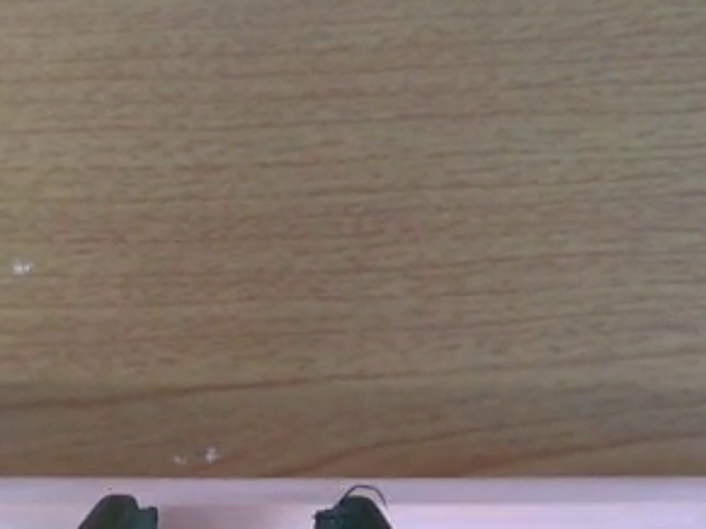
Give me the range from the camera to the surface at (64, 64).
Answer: 13.9 cm
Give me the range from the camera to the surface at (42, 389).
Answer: 13.7 cm
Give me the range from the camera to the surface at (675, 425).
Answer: 15.5 cm
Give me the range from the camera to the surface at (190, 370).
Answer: 14.1 cm
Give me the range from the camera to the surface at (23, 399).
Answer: 13.6 cm
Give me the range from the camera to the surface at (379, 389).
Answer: 14.6 cm
